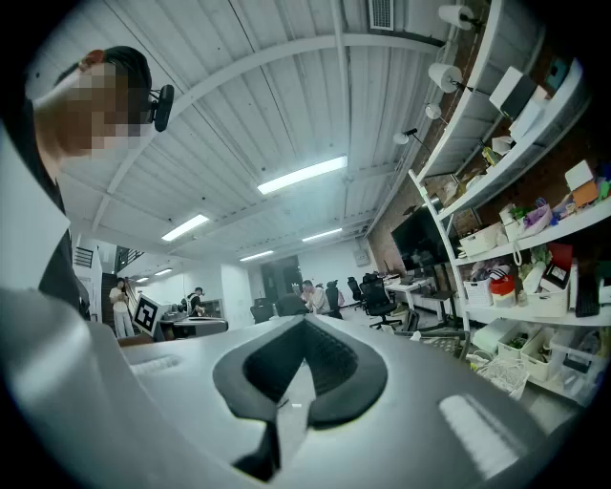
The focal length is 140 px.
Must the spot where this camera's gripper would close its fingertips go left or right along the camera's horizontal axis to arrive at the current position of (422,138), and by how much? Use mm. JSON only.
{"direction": "right", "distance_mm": 1592}

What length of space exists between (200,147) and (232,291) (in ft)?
12.942

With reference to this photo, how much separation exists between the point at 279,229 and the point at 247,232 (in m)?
0.886

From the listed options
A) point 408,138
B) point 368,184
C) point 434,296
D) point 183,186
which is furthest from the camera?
point 368,184

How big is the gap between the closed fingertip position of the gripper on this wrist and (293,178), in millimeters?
1871

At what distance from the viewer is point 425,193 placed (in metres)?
1.099

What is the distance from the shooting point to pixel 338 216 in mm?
4102

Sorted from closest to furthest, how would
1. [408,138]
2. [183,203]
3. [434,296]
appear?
[408,138]
[434,296]
[183,203]

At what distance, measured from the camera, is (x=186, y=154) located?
129.7 cm

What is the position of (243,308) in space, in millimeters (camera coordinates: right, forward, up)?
(-1979, 4188, -2070)

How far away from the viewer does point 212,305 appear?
3.643 metres

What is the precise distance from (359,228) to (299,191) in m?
2.973

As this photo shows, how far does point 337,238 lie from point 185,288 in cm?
557.3

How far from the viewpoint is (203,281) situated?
3.938 meters

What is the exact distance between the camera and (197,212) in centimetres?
235.9

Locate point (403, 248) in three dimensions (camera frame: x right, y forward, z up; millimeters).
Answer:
(1566, 2046, -68)

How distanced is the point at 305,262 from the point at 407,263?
11.226 ft

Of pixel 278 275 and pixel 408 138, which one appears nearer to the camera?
pixel 408 138

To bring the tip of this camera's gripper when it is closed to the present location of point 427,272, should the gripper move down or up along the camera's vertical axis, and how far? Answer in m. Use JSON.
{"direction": "down", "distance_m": 0.449}

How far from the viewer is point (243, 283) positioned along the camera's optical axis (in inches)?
183.62

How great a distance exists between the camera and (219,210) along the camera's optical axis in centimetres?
252.8

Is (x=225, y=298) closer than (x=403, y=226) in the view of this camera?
No

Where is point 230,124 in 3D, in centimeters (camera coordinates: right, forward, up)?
(-81.7, 119.0, 130.8)

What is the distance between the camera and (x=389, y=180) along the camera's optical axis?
2.716 metres

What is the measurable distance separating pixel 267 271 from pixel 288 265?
30.92 inches

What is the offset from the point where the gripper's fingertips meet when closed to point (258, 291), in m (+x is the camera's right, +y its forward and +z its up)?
(-1.606, 4.532, -1.558)
